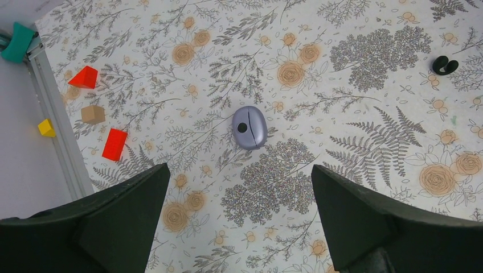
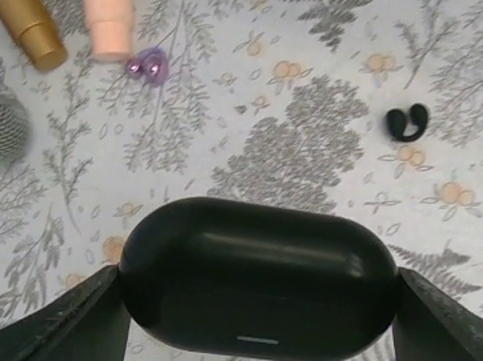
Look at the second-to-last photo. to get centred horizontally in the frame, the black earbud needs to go left.
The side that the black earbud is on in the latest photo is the right.
